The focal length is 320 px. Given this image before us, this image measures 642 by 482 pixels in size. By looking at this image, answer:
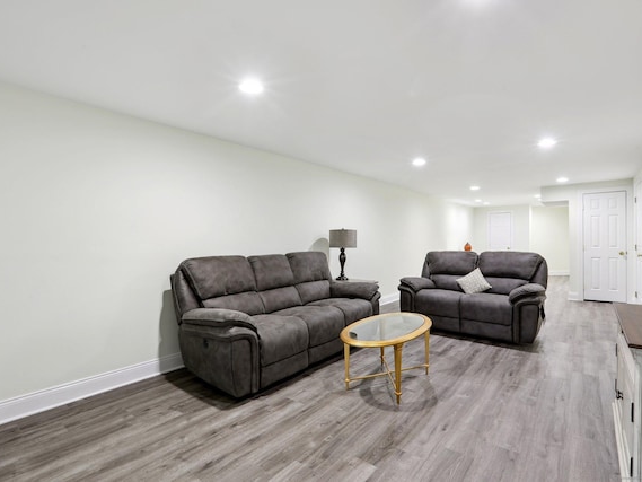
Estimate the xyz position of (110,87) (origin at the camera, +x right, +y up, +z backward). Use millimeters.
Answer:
(-1543, 1121, -2323)

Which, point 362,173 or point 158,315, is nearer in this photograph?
point 158,315

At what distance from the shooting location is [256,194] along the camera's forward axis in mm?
3974

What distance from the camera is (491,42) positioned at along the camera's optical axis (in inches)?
72.2

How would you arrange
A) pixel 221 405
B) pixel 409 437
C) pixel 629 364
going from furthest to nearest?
pixel 221 405
pixel 409 437
pixel 629 364

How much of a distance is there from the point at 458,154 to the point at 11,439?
5.00 meters

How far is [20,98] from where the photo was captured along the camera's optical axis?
7.49 ft

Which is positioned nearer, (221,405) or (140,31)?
(140,31)

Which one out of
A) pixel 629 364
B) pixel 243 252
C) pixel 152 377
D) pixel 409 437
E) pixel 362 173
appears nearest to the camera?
pixel 629 364

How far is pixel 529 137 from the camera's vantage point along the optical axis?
3584 mm

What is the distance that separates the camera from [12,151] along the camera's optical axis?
224 centimetres

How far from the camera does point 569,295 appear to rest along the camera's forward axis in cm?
647

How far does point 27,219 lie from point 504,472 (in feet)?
11.3

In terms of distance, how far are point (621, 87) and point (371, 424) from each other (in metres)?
2.99

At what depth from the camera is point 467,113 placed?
290 cm

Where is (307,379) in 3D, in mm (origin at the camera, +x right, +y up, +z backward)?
(-123, -1231, -2875)

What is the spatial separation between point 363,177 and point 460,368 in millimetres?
3565

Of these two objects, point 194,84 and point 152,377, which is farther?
point 152,377

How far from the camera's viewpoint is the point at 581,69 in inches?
84.7

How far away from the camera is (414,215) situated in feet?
24.2

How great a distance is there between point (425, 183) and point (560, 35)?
471 centimetres

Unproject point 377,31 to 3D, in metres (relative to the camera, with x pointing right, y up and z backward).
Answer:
(0.30, 1.12, -1.73)

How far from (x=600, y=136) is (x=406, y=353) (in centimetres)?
310
